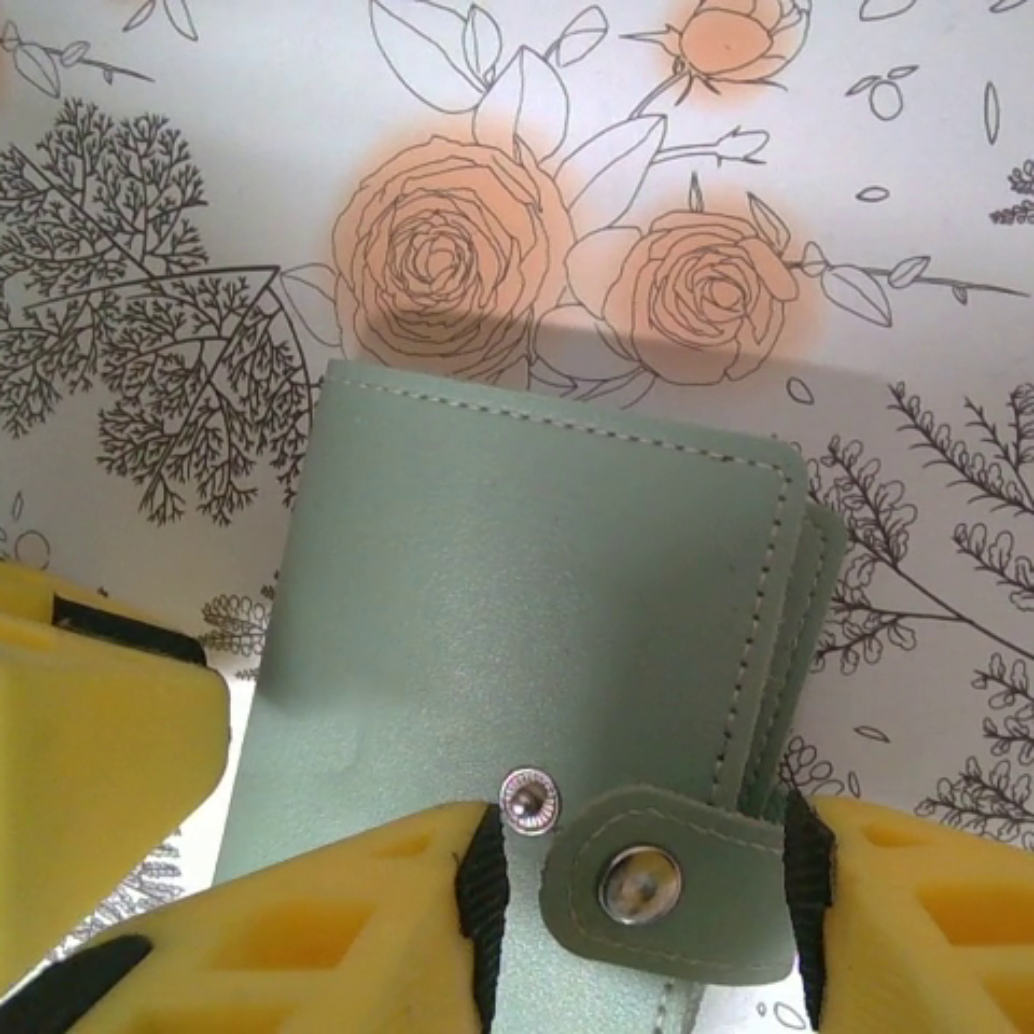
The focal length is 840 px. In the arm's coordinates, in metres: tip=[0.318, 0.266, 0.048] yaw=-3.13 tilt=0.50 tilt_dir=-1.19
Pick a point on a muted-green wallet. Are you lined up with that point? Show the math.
Muted-green wallet: pixel (569, 593)
Spot straight below the gripper: (650, 827)
Error right in the picture ≈ -0.011 m
Error up in the picture ≈ 0.026 m
Picture right, in the arm's axes = (cos(yaw), sin(yaw)) = (cos(-3.13), sin(-3.13)) = (-1.000, -0.012)
Picture up, in the arm's axes = (-sin(yaw), cos(yaw)) = (0.012, -1.000)
Move = error right · picture right + error up · picture up = -0.011 · (-1.000, -0.012) + 0.026 · (0.012, -1.000) = (0.011, -0.026) m
Target = tip + move = (0.318, 0.266) + (0.011, -0.026) = (0.329, 0.240) m
Length of the move = √(0.011² + (-0.026)²) = 0.028 m
Lined up (within 0.02 m)? 0.028 ≥ 0.02, so no
